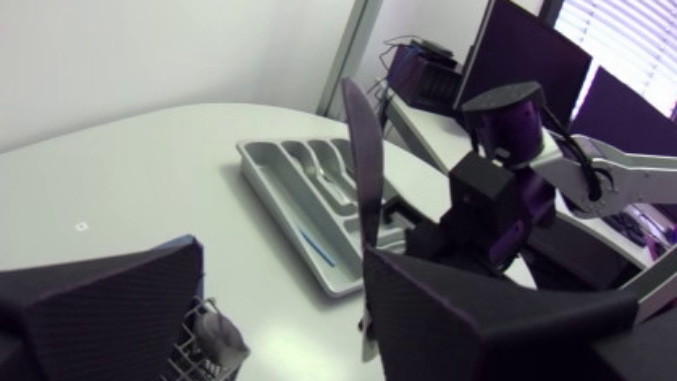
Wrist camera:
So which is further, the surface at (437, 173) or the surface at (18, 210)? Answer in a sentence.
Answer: The more distant is the surface at (437, 173).
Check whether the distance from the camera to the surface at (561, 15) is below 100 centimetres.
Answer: no
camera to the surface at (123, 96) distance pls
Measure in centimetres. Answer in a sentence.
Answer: The depth is 69.5 centimetres.
